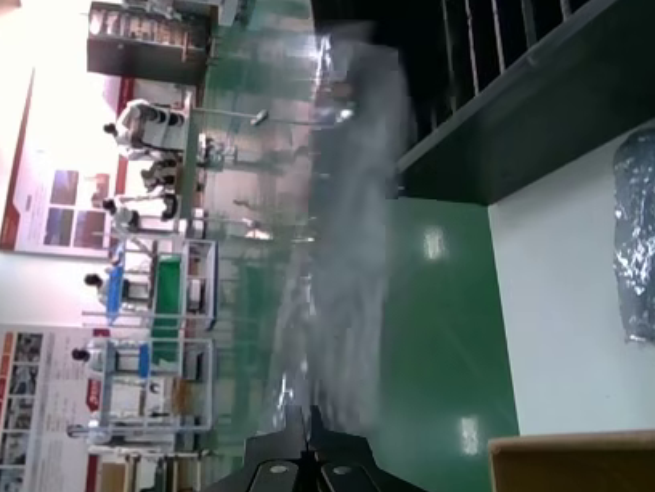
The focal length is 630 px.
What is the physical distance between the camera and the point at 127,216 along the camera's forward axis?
22.959 feet

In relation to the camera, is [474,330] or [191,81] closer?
[474,330]

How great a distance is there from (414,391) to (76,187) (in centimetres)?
668.8

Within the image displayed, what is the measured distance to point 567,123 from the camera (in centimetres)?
52.9

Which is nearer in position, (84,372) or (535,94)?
(535,94)

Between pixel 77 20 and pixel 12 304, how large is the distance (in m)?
4.220

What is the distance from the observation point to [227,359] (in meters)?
5.968

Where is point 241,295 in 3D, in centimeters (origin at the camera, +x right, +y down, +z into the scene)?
(-76.3, 42.5, 556.6)

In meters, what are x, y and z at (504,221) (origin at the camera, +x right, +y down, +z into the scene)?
(0.194, -0.029, 0.712)

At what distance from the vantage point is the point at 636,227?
52.0 cm

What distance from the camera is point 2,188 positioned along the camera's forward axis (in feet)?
25.432

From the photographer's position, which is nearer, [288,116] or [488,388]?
[488,388]

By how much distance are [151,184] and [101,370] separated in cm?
249.6

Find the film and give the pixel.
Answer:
[347,250]

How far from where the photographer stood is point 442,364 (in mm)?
2376

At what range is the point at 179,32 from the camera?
312.81 inches

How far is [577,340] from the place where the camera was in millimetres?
597

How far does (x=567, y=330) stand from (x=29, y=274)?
26.150 feet
